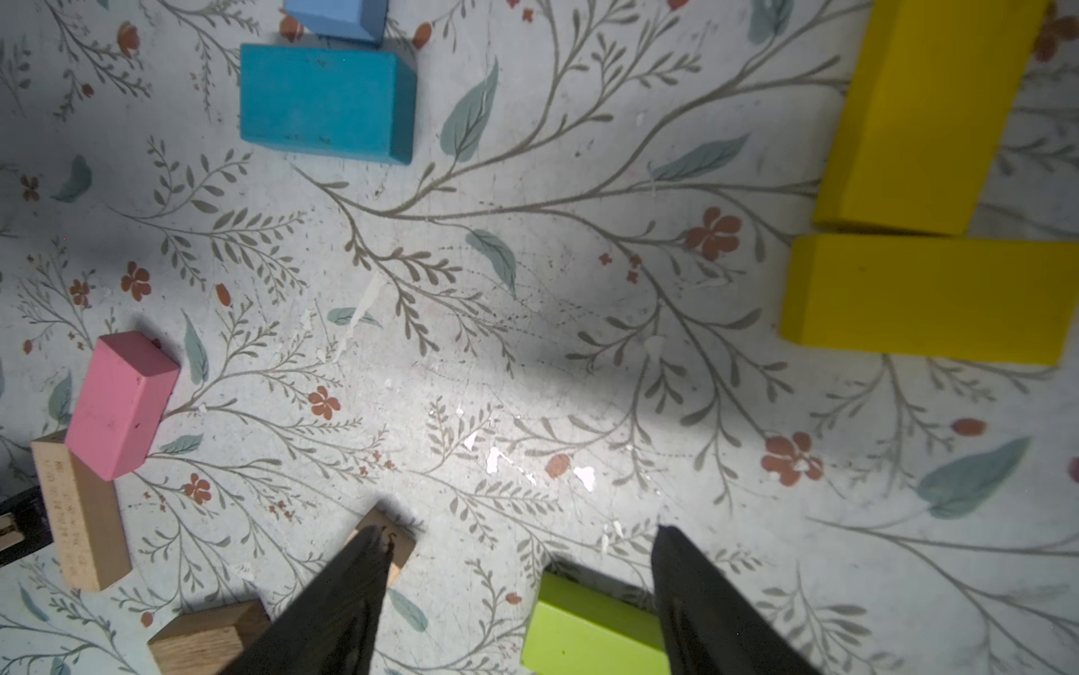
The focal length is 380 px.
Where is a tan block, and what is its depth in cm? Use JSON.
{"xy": [80, 498], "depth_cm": 18.5}
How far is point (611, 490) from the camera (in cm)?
14.4
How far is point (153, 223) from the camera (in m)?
0.167
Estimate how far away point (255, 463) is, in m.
0.176
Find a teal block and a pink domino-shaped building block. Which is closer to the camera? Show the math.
Teal block: at (323, 102), depth ≈ 12.8 cm
Pink domino-shaped building block: at (132, 373), depth ≈ 16.2 cm
Depths: 12.8 < 16.2
Answer: teal block
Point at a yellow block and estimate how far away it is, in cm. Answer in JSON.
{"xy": [946, 52], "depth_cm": 9.4}
